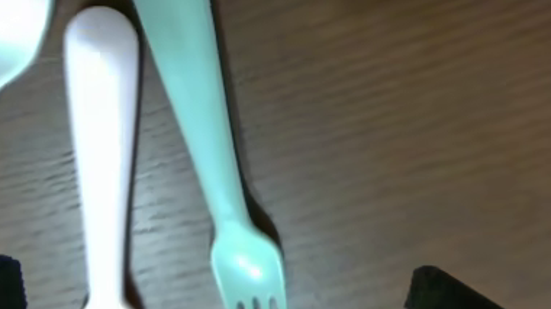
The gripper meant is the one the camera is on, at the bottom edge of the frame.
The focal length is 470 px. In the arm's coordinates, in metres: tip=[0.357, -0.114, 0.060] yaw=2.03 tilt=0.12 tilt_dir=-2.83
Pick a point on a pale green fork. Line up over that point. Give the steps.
Pale green fork: at (200, 113)
Where the gripper would land: (209, 172)
Error right in the image ≈ -0.003 m
Error up in the image ≈ 0.021 m
Image right, in the arm's axes = (cos(yaw), sin(yaw)) = (cos(2.03), sin(2.03)) = (-0.443, 0.896)
Image up, in the arm's axes = (-sin(yaw), cos(yaw)) = (-0.896, -0.443)
Move = error right * image right + error up * image up = -0.003 * (-0.443, 0.896) + 0.021 * (-0.896, -0.443) = (-0.017, -0.012) m
Target = tip + move = (0.357, -0.114) + (-0.017, -0.012) = (0.340, -0.126) m
Length of the move = sqrt((-0.017)^2 + (-0.012)^2) = 0.021 m
Lined up before moving (within 0.02 m)? 0.021 >= 0.02, so no
